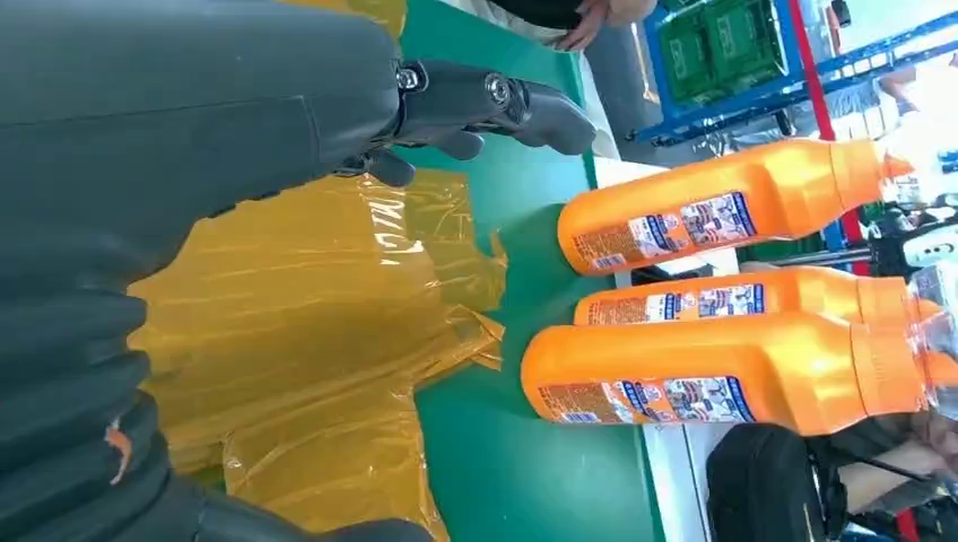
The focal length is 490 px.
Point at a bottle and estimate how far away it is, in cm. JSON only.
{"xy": [803, 372], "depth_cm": 30.9}
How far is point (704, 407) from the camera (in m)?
0.358
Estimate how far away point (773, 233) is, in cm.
40.1
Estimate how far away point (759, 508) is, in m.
0.658
